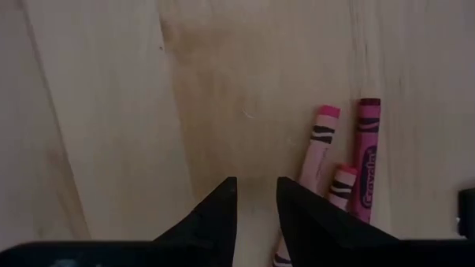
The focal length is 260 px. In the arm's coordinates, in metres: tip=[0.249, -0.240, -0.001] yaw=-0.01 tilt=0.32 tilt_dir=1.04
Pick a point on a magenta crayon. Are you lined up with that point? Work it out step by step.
Magenta crayon: pixel (369, 107)
Going straight down, the gripper lands at: (257, 185)
Error right in the image ≈ 0.049 m
Error up in the image ≈ 0.034 m
Image right, in the arm's axes = (cos(yaw), sin(yaw)) = (cos(-0.01), sin(-0.01)) = (1.000, -0.010)
Image up, in the arm's axes = (-sin(yaw), cos(yaw)) = (0.010, 1.000)
Move = error right · image right + error up · image up = 0.049 · (1.000, -0.010) + 0.034 · (0.010, 1.000) = (0.049, 0.034) m
New position = tip + move = (0.249, -0.240) + (0.049, 0.034) = (0.298, -0.206) m
Length of the move = √(0.049² + 0.034²) = 0.060 m
Lined up (within 0.02 m)? 0.060 ≥ 0.02, so no
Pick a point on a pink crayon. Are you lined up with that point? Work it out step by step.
Pink crayon: pixel (321, 139)
Going straight down, the gripper lands at: (257, 185)
Error right in the image ≈ 0.027 m
Error up in the image ≈ 0.021 m
Image right, in the arm's axes = (cos(yaw), sin(yaw)) = (cos(-0.01), sin(-0.01)) = (1.000, -0.010)
Image up, in the arm's axes = (-sin(yaw), cos(yaw)) = (0.010, 1.000)
Move = error right · image right + error up · image up = 0.027 · (1.000, -0.010) + 0.021 · (0.010, 1.000) = (0.027, 0.021) m
New position = tip + move = (0.249, -0.240) + (0.027, 0.021) = (0.276, -0.219) m
Length of the move = √(0.027² + 0.021²) = 0.034 m
Lined up (within 0.02 m)? 0.034 ≥ 0.02, so no
